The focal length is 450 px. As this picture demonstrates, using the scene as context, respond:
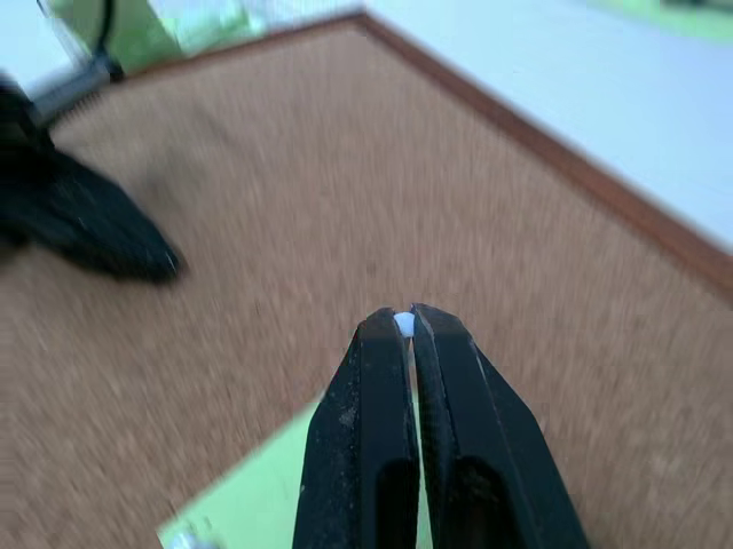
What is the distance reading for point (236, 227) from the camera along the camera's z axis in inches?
7.32

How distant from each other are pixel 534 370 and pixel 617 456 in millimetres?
31

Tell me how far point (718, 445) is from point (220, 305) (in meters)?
0.157

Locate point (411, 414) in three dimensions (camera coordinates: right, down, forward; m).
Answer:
(0.008, 0.021, 0.067)

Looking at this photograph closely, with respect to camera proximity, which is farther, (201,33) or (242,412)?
(201,33)

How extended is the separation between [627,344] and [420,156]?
0.118m

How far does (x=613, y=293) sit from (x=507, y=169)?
0.244ft

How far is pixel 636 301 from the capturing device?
15.2 cm

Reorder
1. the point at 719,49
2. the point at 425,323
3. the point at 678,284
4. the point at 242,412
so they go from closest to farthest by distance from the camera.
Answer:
1. the point at 425,323
2. the point at 242,412
3. the point at 678,284
4. the point at 719,49

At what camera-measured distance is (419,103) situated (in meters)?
0.242

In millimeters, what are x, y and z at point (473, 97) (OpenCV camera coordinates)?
(62, -97, 245)

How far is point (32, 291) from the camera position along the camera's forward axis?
0.563 feet

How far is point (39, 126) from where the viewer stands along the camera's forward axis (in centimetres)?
16.2

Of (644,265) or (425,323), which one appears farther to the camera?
(644,265)

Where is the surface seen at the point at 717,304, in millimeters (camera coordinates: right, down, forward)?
(122, 10, 151)

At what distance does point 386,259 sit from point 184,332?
0.076 metres

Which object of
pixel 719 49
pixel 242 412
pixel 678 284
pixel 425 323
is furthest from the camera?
pixel 719 49

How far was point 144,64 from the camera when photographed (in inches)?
11.46

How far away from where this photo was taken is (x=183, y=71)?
28.3 cm

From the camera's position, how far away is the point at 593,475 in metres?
0.116

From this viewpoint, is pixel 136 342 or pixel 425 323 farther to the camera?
pixel 136 342

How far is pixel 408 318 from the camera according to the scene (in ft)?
0.311

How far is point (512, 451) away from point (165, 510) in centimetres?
10.0
